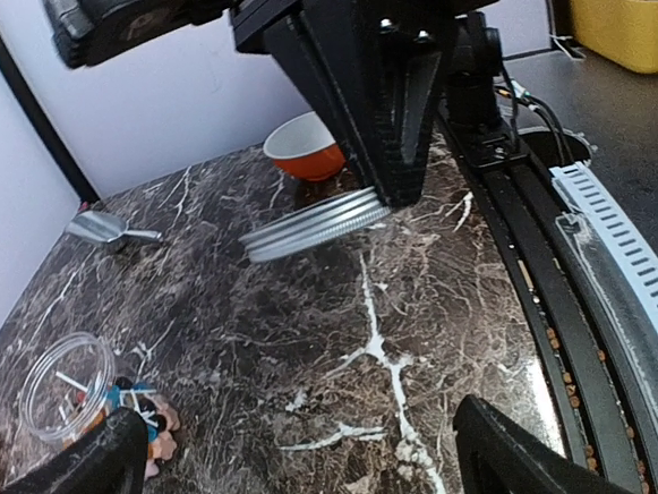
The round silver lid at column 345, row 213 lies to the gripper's right.
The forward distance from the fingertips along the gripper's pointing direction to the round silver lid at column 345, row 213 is 6 cm.
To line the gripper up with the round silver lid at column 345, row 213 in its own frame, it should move 2 cm to the right and 4 cm up.
